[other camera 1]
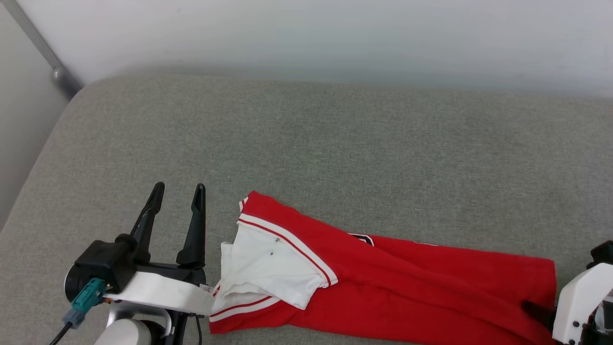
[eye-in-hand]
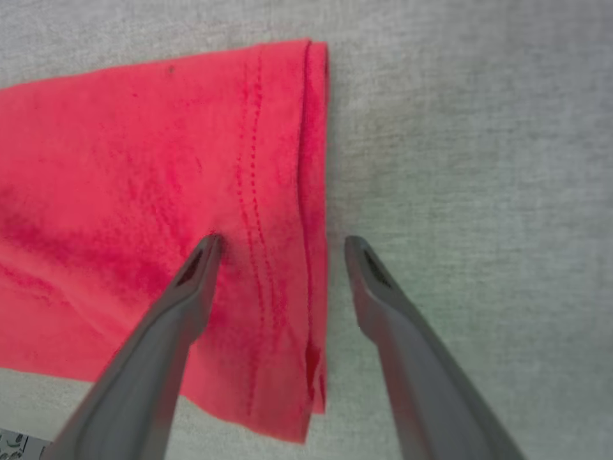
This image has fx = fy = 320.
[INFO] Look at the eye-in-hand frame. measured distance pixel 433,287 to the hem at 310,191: 5.2 cm
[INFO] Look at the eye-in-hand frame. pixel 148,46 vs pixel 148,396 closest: Pixel 148,396
